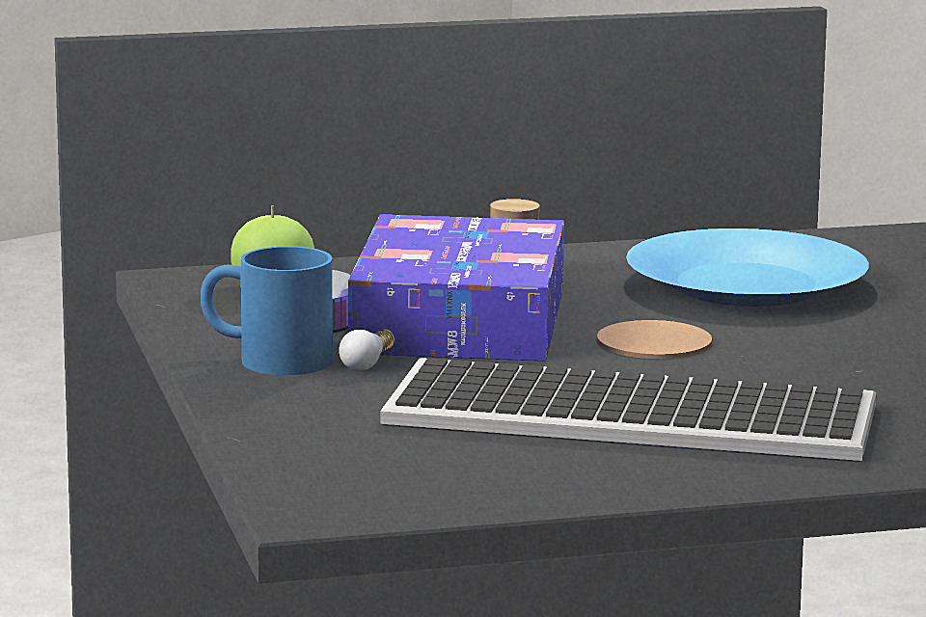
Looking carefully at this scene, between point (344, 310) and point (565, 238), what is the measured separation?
64.4 cm

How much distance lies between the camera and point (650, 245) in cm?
263.2

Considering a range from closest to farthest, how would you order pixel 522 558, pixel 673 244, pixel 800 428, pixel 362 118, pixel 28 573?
pixel 522 558, pixel 800 428, pixel 673 244, pixel 362 118, pixel 28 573

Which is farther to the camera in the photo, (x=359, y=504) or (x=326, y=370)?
(x=326, y=370)

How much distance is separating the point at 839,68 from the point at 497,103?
121.83 inches

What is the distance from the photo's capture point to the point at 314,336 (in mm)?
2335

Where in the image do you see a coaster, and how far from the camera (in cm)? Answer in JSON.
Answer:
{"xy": [654, 339], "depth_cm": 241.9}

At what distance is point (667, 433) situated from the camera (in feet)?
7.132

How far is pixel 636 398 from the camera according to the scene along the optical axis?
2.233 metres

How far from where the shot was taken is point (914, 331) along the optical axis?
8.079 ft

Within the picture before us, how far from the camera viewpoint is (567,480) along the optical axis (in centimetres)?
211.0

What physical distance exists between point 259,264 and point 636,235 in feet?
2.539

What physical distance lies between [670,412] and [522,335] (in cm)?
20.5

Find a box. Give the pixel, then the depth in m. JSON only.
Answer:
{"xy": [460, 285], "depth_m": 2.363}

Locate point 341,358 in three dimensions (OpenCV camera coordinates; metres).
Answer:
(-0.095, 0.039, 2.339)

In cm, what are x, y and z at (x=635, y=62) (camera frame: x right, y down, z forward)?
(17.4, -25.0, 301.1)

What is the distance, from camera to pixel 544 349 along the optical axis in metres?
2.372

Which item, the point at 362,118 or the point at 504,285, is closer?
the point at 504,285

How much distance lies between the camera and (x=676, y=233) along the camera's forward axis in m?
2.662
